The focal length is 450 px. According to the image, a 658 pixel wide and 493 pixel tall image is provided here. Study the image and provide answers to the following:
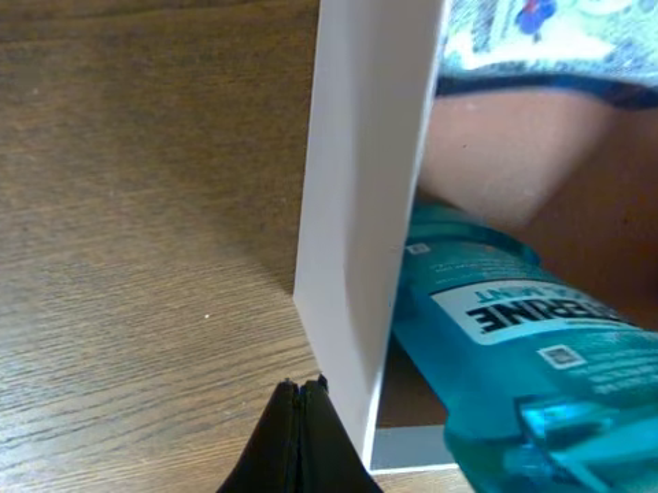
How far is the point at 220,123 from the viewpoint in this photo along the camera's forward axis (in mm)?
158

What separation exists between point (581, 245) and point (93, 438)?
24.1 cm

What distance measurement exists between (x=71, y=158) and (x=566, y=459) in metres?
0.163

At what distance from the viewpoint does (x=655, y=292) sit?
236 mm

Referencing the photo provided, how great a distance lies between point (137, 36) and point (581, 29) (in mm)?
135

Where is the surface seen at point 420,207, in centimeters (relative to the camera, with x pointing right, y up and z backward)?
(3.7, 1.6, -18.3)

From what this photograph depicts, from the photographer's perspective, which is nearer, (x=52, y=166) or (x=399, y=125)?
(x=399, y=125)

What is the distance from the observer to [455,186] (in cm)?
18.9

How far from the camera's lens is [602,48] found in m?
0.136

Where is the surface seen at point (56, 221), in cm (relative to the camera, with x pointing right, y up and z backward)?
(-9.9, 0.9, -15.6)

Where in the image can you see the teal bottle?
(522,336)

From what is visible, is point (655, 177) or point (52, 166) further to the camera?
point (655, 177)

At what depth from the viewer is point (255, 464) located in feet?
0.200

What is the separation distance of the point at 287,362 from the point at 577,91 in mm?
169

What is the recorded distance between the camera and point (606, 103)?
193 millimetres

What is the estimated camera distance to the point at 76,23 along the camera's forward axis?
0.447ft

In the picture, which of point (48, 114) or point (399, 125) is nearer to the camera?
point (399, 125)

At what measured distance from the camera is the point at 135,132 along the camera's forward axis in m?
0.152
